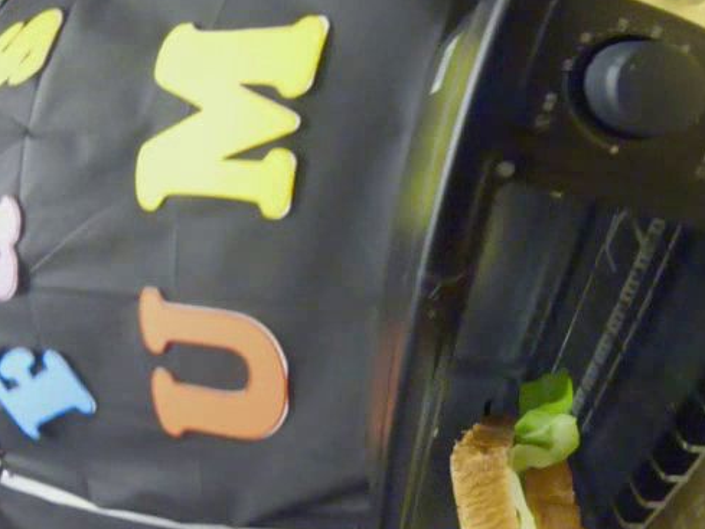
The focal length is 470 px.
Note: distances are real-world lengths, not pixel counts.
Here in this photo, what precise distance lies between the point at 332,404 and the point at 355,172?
0.429 m

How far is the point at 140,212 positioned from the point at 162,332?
23.6 centimetres

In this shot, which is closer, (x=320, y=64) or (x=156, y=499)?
(x=320, y=64)

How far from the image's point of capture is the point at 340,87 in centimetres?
63.3

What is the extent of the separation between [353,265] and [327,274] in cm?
4.3

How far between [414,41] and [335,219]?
32.0 cm

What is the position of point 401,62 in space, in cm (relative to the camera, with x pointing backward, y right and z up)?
(-60.6, 4.1, 33.2)

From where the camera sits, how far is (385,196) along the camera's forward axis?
2.190 feet

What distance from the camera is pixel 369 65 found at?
615mm

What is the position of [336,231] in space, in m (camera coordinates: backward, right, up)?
(-0.690, -0.025, 0.056)

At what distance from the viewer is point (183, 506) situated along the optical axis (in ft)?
2.760

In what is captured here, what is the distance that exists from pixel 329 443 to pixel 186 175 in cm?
57.3

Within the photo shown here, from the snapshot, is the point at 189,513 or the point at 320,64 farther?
the point at 189,513

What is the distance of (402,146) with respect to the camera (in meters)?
0.645

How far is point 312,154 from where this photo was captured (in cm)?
66.4

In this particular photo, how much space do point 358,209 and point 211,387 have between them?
43.3 centimetres

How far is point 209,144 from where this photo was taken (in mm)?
679

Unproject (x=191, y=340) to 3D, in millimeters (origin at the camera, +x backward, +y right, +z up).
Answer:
(-771, -291, -133)

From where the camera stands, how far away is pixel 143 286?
2.485 ft

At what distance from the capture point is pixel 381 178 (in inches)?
25.88
